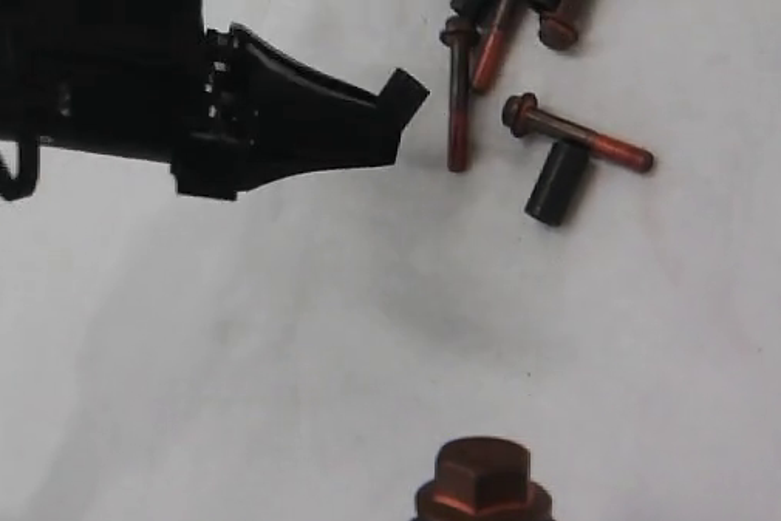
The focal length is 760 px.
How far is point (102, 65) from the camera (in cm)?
23.6
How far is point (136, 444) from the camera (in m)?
0.454
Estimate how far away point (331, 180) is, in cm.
41.2
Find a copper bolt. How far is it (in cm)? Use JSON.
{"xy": [497, 37], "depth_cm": 37.2}
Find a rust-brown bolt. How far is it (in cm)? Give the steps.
Pixel: (525, 119)
Opposite edges: (505, 105), (640, 172)
Size in pixels = √((640 - 505)² + (172 - 105)²) = 151 px
Actual size ≈ 7.1 cm
Depth = focal length · actual size / size in pixels = 760 · 7.1 / 151 = 35.7 cm
